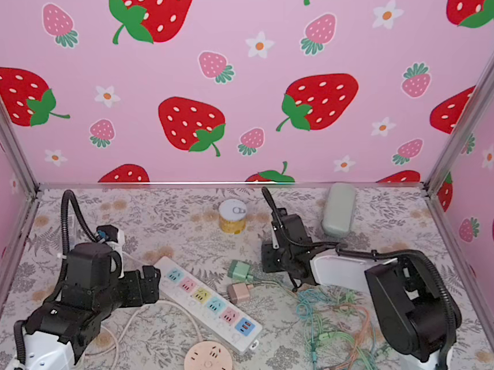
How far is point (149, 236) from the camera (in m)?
1.127
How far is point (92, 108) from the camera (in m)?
1.077
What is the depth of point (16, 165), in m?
1.179
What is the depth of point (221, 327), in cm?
92.3
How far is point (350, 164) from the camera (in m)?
1.228
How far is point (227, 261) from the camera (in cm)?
107.4
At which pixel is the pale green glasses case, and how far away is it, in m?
(339, 204), 1.162 m
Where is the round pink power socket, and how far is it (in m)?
(208, 366), 0.873 m
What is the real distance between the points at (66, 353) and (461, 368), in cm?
81.6
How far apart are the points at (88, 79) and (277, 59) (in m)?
0.457
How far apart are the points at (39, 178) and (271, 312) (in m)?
0.787
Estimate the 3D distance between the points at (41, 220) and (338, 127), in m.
0.846
